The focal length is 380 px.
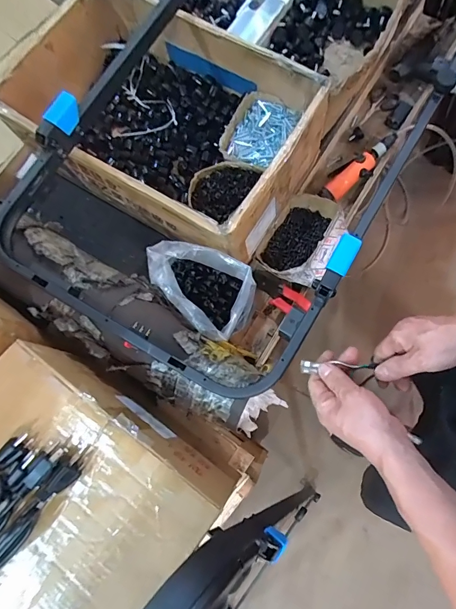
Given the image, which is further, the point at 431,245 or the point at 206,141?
the point at 431,245

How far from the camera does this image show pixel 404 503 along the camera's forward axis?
37.1 centimetres

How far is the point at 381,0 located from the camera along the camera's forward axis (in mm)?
871

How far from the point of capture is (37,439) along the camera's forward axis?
1.556 feet

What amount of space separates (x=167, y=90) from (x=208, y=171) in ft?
0.816

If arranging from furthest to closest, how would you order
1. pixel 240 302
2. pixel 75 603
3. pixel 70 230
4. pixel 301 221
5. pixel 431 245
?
pixel 431 245, pixel 70 230, pixel 301 221, pixel 240 302, pixel 75 603

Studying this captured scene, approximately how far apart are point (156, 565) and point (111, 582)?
0.054 metres

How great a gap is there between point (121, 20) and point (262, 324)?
0.732 m

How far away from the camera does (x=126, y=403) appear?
576 millimetres

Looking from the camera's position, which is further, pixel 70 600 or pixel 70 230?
pixel 70 230

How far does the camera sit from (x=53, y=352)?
0.560m

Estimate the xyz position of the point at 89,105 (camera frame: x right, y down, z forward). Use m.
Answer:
(-0.299, -0.434, 0.898)

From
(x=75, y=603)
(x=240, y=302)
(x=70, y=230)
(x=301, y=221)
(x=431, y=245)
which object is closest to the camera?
(x=75, y=603)

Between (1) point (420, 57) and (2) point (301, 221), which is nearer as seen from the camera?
(2) point (301, 221)

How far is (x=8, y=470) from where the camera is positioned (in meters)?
0.460

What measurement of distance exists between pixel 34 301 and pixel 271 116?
56.2 cm

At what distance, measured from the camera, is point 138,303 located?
606 mm

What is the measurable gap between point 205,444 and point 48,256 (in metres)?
0.411

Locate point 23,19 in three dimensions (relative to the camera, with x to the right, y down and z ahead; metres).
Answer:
(-0.919, -1.287, 1.901)

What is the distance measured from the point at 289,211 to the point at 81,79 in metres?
0.521

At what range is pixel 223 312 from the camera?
72.4 cm

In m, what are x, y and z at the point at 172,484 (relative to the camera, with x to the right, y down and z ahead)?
(-0.063, 0.210, 0.440)

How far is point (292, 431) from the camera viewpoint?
1.307 m
